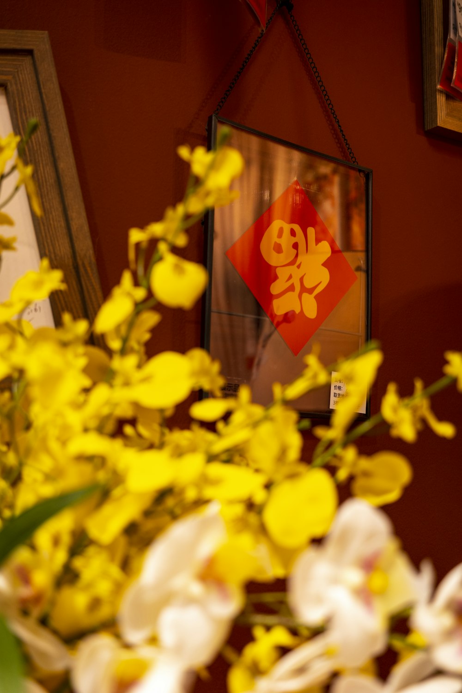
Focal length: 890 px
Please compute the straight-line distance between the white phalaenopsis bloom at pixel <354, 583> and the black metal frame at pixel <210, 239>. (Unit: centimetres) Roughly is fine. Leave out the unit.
40
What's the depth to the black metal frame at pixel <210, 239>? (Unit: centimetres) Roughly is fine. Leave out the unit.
77
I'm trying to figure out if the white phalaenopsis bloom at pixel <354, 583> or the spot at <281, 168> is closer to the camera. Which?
white phalaenopsis bloom at pixel <354, 583>
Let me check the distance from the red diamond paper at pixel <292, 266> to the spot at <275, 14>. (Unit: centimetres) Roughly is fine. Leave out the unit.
24
